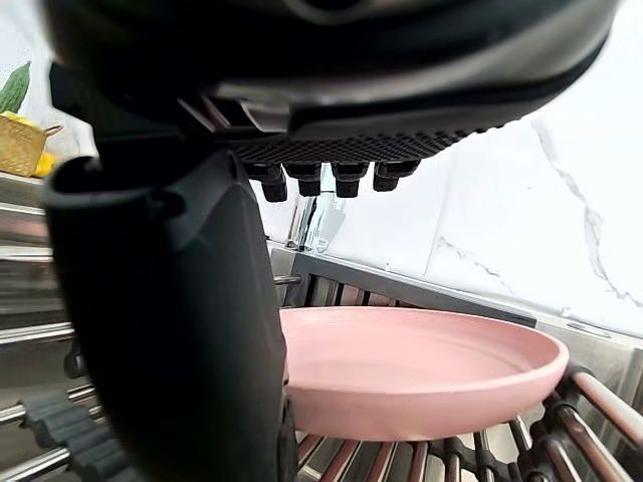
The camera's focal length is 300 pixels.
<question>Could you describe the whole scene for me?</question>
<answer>A shallow pink dish sits on a rack of metal bars, with a pale, veined wall behind it. Black gripper parts fill much of the foreground. A yellow basket with something green above it is partly visible at the left edge.</answer>
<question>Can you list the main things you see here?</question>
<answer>Pink dish, metal rack, black gripper, yellow basket</answer>
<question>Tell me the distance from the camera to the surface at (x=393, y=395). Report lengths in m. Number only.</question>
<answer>0.080</answer>
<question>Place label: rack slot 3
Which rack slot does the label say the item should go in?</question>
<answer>Slot 3</answer>
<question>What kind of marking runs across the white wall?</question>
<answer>Grey marble-like veins</answer>
